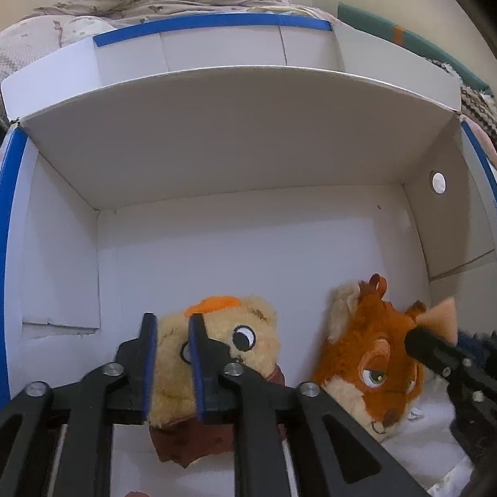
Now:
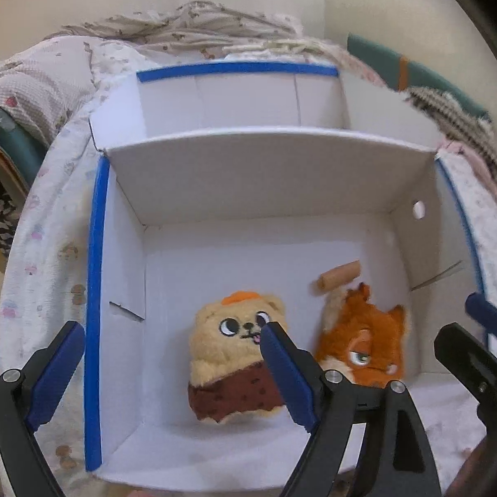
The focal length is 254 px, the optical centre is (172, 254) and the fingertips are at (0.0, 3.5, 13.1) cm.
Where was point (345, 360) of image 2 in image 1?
[356, 381]
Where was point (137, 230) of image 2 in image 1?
[80, 217]
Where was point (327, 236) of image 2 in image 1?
[329, 212]
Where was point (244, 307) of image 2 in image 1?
[217, 321]
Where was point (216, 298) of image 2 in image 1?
[179, 308]
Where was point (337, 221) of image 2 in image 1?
[341, 194]
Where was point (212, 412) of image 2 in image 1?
[175, 457]
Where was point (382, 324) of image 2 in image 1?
[402, 331]
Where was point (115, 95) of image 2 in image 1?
[52, 56]
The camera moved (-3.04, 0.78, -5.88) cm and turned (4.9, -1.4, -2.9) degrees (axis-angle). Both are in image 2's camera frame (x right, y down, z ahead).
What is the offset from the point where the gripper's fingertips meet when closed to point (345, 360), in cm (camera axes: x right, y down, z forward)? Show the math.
Same point in image 1: (356, 381)
Lens distortion: too large to triangulate
Estimated depth ~ 16.5 cm
Right of the camera ~ 14.7 cm
Down from the camera ~ 9.1 cm
From the fingertips = (right, down, depth) - fingertips = (14.7, 9.1, 16.5) - (0.0, 3.5, 13.1) = (14.7, 5.6, 3.4) cm
Between the fingers? no
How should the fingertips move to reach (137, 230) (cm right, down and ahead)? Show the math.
Same point in image 1: (80, 217)
Lens distortion: small
Without the rotation = (80, 217) rotated by (-4.9, 1.4, 2.9) degrees = (89, 235)
Parallax in x = 89 - 137 = -48 px
Pixels from centre = 89 - 172 = -83 px
Depth = (focal length * move right - pixels from centre * move ahead) / parallax = (254 * (-3.04) - (-83) * (-5.88)) / (-48) = (-772.16 - 488.04) / (-48) = -1260.2 / (-48) = 26.3 cm
Right of the camera = (x - centre x) * depth / focal length = (137 - 172) * 26.3 / 254 = -3.6 cm
Down from the camera = (y - centre y) * depth / focal length = (230 - 254) * 26.3 / 254 = -2.5 cm
From the fingertips = (right, down, depth) - fingertips = (-3.6, -2.5, 26.3) - (0.0, 3.5, 13.1) = (-3.6, -6.0, 13.2) cm
Between the fingers? no
